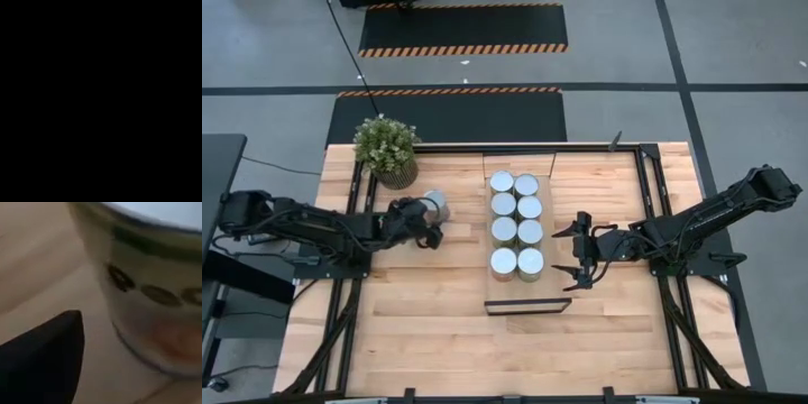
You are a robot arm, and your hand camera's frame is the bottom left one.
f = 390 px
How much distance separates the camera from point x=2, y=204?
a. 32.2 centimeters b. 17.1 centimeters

b

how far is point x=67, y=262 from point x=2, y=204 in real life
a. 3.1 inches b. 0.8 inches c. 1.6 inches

c

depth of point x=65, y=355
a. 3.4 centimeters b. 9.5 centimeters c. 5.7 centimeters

b

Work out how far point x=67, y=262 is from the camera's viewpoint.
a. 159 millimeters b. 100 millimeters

a

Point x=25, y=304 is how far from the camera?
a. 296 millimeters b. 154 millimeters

b

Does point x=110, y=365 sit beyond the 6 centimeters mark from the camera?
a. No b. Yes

b

